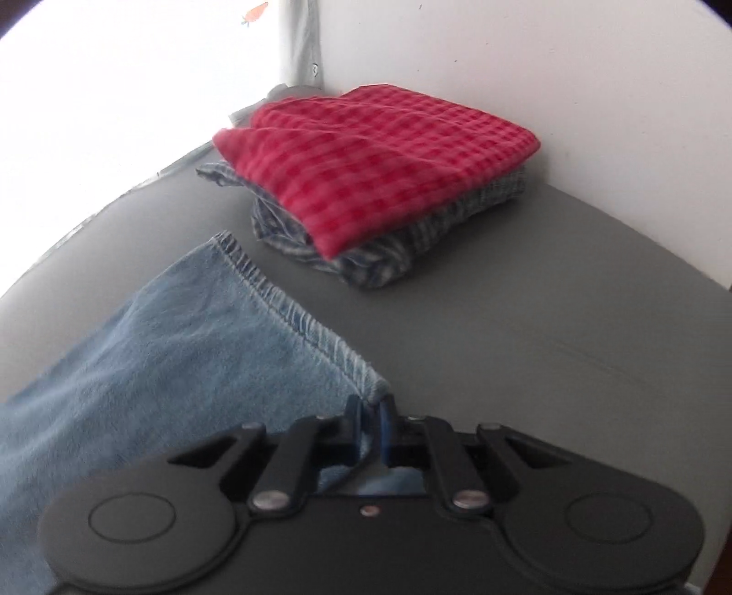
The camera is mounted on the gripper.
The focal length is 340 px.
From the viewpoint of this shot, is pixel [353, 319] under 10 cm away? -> nope
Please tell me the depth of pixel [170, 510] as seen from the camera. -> 4.7 cm.
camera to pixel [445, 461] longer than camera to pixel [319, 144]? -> nope
